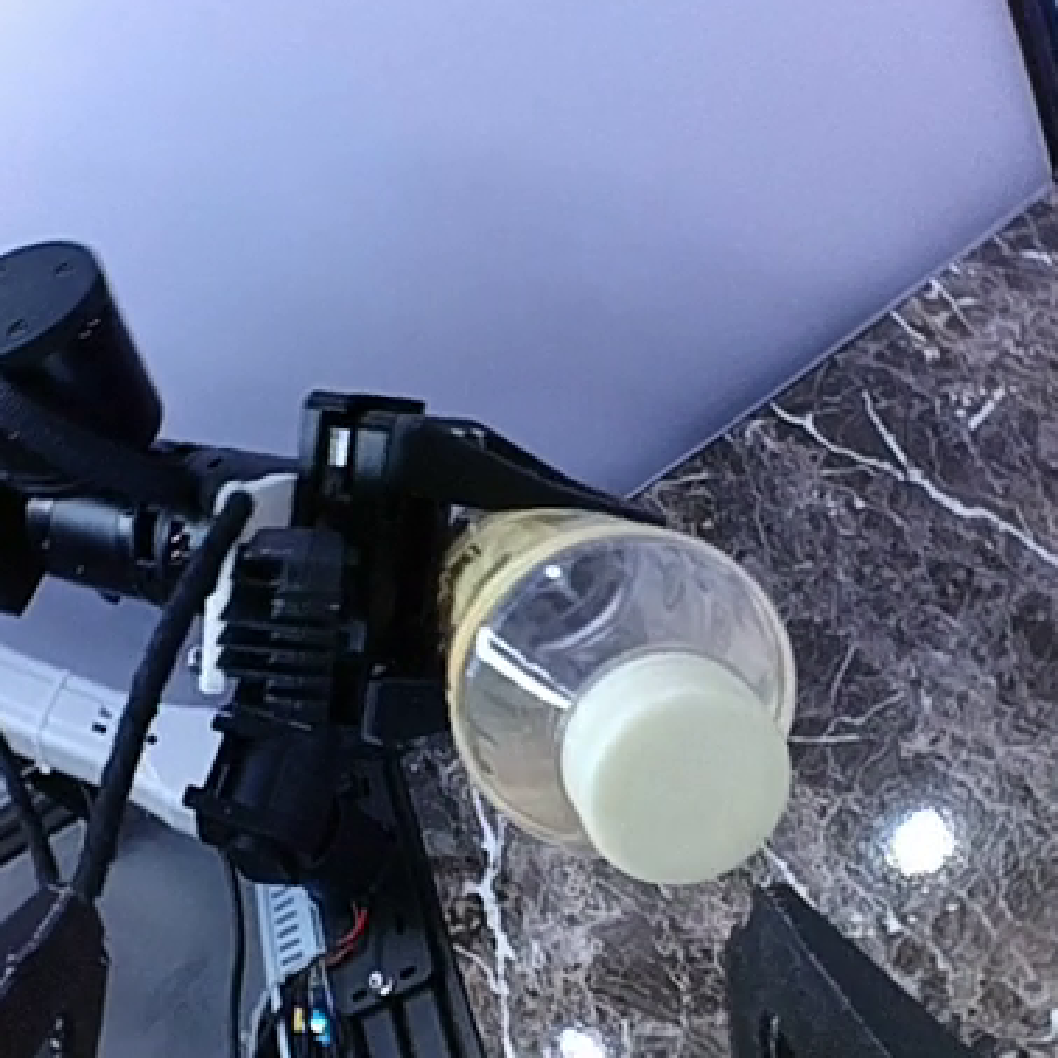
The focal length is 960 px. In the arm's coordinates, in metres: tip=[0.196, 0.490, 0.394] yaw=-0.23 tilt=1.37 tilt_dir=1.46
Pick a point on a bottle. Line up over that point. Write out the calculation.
Bottle: pixel (656, 776)
Spot straight below the gripper: below the picture
Offset right in the picture ≈ 0.023 m
Offset up in the picture ≈ 0.023 m
Picture right, in the arm's axes = (cos(yaw), sin(yaw)) = (cos(-0.23), sin(-0.23)) = (0.974, -0.228)
Picture up, in the arm's axes = (-sin(yaw), cos(yaw)) = (0.228, 0.974)
Move = offset right × picture right + offset up × picture up = 0.023 × (0.974, -0.228) + 0.023 × (0.228, 0.974) = (0.028, 0.017) m
Target = tip + move = (0.196, 0.490) + (0.028, 0.017) = (0.224, 0.507) m
Length of the move = √(0.028² + 0.017²) = 0.033 m
Lined up to begin with (within 0.02 m)? 0.033 ≥ 0.02, so no
